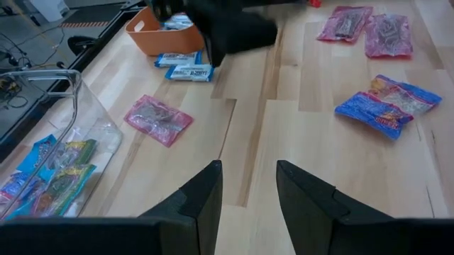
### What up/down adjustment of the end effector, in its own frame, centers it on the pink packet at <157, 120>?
The gripper should go 49mm down.

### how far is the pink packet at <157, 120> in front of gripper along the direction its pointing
Roughly 233mm ahead of the tips.

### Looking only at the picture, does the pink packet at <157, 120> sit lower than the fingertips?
No.

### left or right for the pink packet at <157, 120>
Left, as far as I can tell.

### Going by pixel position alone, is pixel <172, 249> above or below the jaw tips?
In the shot, pixel <172, 249> is below the jaw tips.

